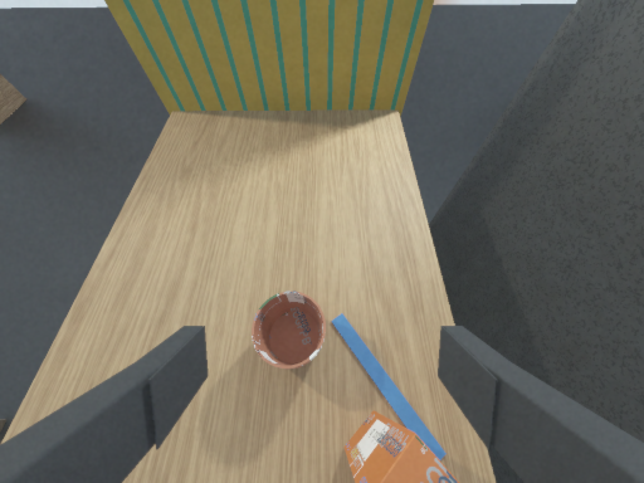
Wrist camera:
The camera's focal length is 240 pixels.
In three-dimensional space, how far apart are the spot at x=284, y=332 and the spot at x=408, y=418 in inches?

Approximately 7 inches.

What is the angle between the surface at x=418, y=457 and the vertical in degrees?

Approximately 90 deg.

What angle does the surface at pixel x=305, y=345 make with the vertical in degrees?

Approximately 90 deg.

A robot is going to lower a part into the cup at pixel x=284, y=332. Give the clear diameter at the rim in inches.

Approximately 3 inches.

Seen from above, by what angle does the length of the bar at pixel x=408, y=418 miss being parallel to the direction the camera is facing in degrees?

Approximately 35 deg.

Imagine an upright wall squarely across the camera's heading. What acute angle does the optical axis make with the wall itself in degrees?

Approximately 30 deg.

